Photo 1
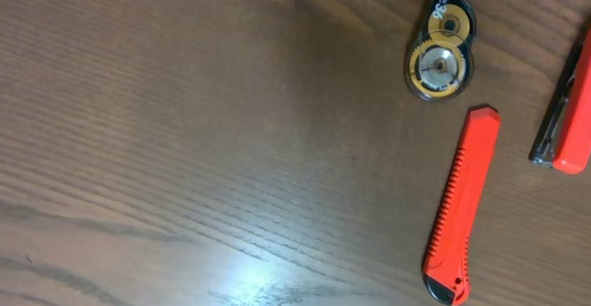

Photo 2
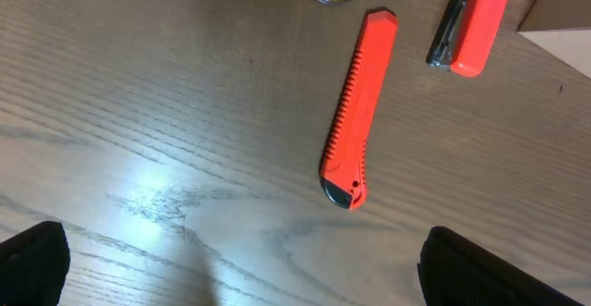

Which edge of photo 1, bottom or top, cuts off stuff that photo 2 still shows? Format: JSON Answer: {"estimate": "bottom"}
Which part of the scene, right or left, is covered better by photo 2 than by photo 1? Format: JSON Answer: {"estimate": "right"}
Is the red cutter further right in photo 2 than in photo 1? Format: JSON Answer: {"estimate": "no"}
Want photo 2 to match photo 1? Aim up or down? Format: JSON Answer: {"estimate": "up"}
